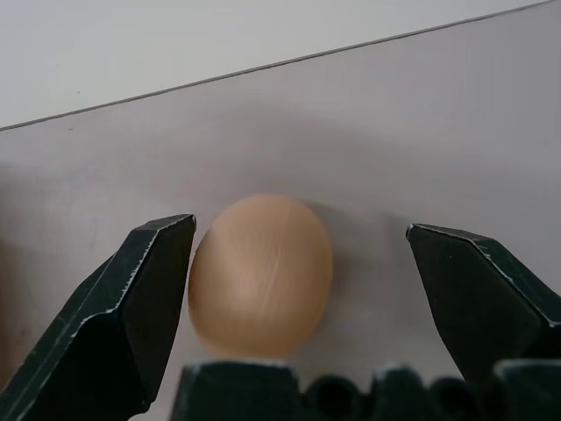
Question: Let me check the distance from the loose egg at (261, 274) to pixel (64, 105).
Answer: Around 10.9 cm, point to point.

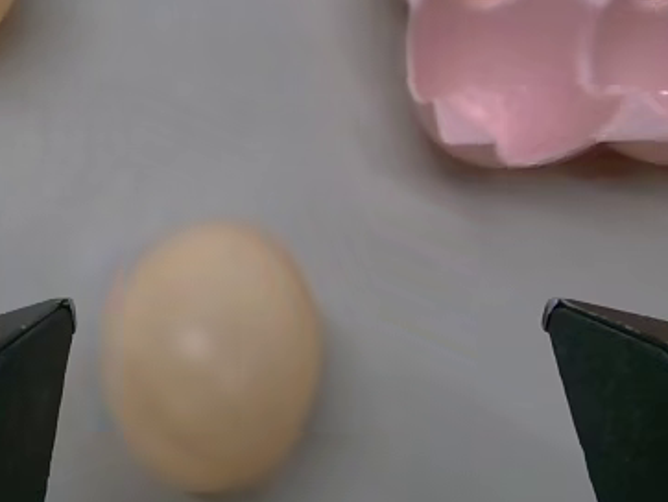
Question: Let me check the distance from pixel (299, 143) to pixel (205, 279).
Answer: Around 6.4 cm, point to point.

